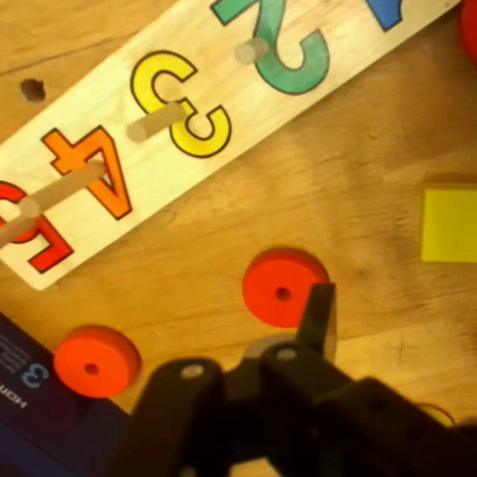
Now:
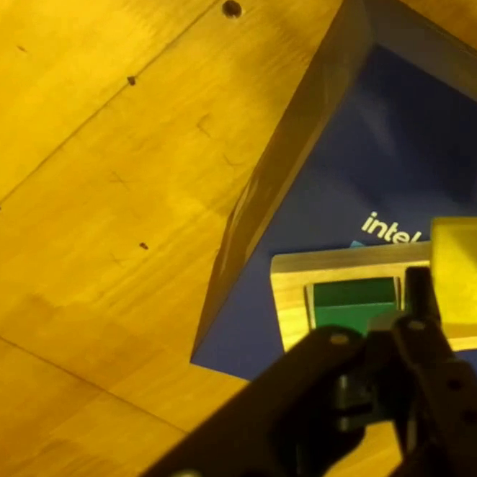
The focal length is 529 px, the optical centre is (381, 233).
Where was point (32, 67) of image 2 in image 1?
out of view
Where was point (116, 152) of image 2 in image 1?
out of view
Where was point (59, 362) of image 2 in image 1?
out of view
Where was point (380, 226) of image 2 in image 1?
out of view
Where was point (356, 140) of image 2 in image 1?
out of view
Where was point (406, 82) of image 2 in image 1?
out of view
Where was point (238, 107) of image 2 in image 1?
out of view
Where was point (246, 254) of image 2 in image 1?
out of view
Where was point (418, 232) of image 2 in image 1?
out of view
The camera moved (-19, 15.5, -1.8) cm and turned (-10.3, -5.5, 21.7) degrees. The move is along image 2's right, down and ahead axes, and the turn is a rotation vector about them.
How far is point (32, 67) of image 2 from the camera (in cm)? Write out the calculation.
Match in image 1: out of view, so can't triangulate
Estimated depth ~ 28.1 cm
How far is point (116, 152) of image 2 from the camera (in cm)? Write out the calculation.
Match in image 1: out of view, so can't triangulate
Estimated depth ~ 31.3 cm
